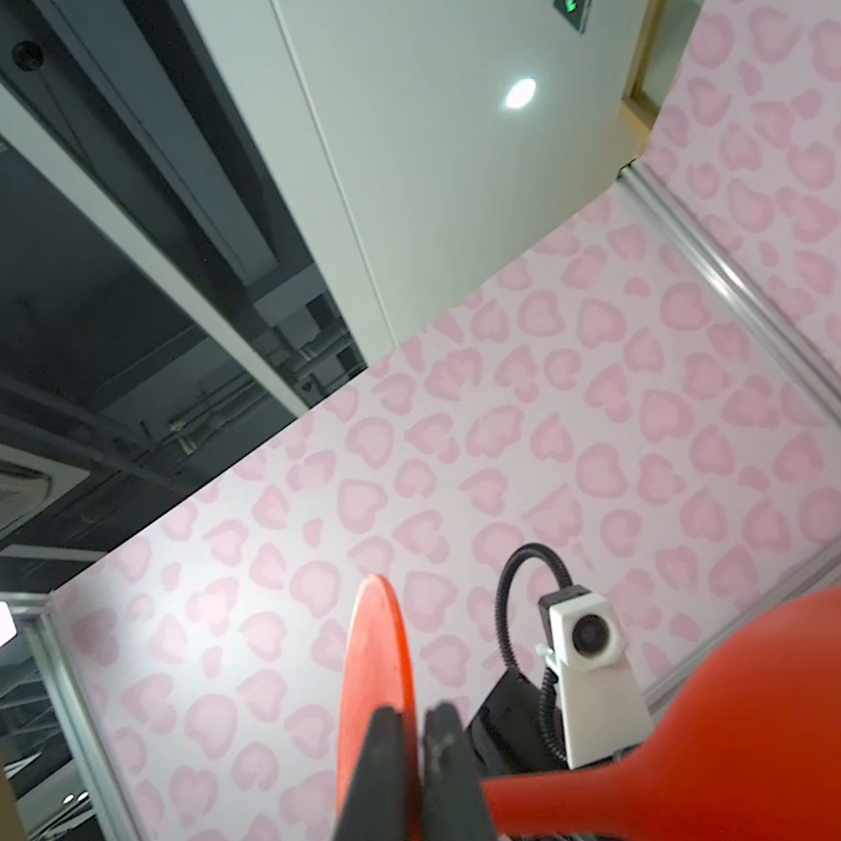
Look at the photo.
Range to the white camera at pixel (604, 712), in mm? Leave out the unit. 351
